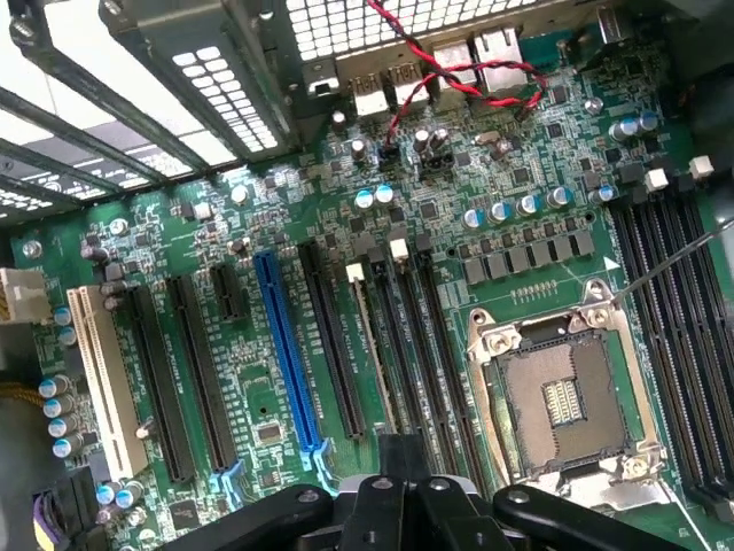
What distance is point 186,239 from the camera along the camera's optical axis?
0.210 metres

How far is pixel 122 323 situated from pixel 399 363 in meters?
0.130

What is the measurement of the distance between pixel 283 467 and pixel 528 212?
16.1 centimetres

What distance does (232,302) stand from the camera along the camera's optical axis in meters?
0.199

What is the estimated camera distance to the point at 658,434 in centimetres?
20.8

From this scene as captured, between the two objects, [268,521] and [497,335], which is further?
[497,335]

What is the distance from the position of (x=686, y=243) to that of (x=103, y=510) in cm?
29.2

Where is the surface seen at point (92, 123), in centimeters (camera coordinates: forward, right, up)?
(14.3, -8.8, 5.0)

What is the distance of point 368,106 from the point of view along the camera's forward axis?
195 millimetres

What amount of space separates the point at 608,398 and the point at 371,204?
0.140 metres

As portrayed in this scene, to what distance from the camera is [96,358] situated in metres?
0.194

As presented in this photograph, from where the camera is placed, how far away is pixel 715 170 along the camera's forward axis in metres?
0.203

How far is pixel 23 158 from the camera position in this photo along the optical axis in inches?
5.95

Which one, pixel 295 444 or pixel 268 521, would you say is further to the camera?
pixel 295 444

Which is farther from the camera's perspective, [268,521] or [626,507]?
[626,507]

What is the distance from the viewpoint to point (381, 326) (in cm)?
20.8

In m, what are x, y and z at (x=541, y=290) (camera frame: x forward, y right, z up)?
(0.209, 0.081, -0.005)
